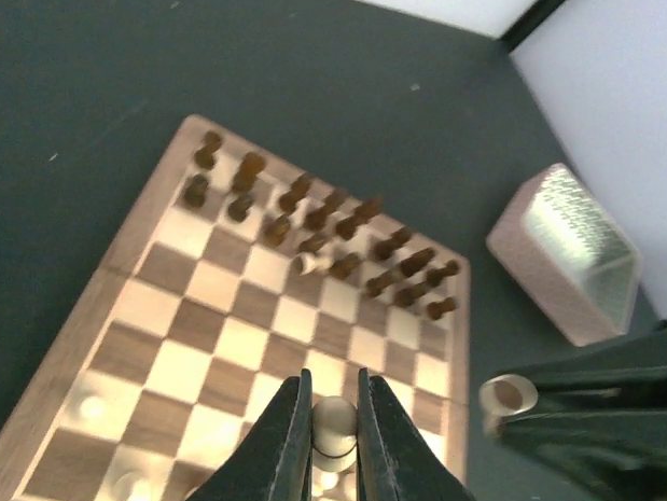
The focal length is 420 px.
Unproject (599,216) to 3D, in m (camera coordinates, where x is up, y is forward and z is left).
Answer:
(0.046, 0.558, -0.355)

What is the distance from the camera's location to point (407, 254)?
38.1cm

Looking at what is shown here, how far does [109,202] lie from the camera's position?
0.293 m

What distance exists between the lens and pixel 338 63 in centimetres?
49.4

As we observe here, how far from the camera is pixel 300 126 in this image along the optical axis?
0.418 m

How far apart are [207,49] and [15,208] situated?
0.753 feet

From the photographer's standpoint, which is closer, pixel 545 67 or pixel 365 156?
pixel 365 156

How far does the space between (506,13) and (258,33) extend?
0.537 metres

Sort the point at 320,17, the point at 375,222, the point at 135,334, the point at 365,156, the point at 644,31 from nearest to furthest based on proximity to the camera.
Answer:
the point at 135,334
the point at 375,222
the point at 365,156
the point at 320,17
the point at 644,31

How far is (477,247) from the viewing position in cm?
47.5

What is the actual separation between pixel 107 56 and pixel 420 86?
0.377 metres

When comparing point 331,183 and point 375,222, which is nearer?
point 375,222

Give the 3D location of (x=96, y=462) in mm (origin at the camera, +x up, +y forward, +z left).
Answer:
(-107, 211, 120)

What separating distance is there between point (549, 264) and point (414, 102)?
0.255m

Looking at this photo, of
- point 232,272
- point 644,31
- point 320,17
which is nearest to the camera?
point 232,272

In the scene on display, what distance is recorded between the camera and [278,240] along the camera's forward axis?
12.25 inches

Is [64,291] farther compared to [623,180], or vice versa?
[623,180]

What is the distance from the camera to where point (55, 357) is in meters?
0.220

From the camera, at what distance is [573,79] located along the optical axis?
28.75 inches

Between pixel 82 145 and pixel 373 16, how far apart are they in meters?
0.442

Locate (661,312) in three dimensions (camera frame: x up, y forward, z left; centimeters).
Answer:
(-9.9, 65.8, -51.6)

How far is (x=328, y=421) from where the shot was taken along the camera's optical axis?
0.101 m

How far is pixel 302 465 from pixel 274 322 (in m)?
0.220
